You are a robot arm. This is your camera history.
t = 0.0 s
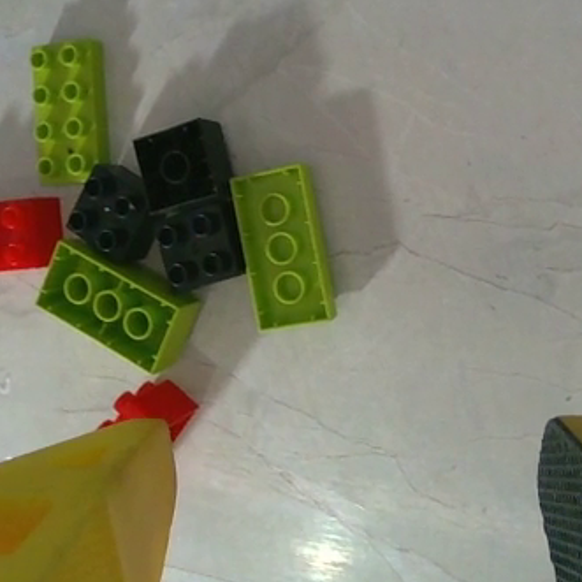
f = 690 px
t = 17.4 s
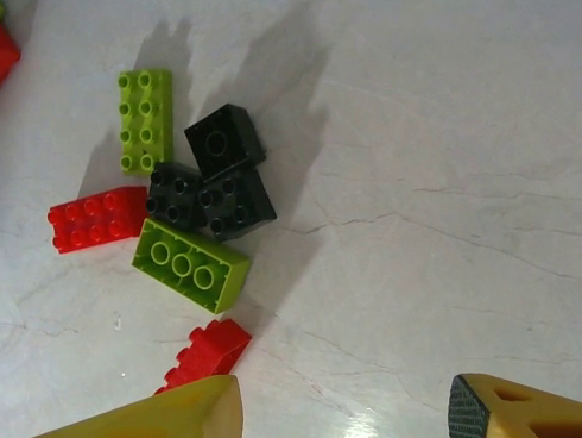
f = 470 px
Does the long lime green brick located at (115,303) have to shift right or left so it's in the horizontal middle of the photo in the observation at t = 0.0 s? right
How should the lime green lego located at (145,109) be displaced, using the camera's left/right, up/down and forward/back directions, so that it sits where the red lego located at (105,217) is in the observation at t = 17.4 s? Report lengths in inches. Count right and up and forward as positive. [-1.1, -2.6, 0.2]
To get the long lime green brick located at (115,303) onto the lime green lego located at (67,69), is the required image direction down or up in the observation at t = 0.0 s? up
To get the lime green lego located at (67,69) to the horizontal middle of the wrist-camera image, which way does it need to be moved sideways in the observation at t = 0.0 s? right
